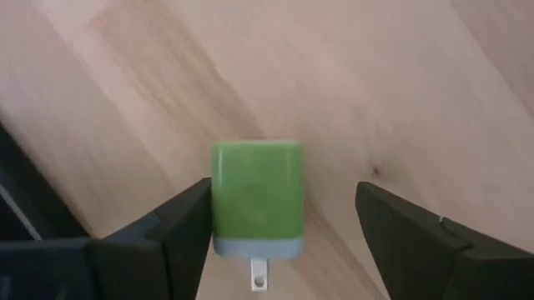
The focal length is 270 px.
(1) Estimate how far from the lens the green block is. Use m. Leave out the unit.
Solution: 0.084
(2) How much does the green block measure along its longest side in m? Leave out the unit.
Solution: 0.049
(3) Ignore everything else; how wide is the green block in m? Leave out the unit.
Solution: 0.029
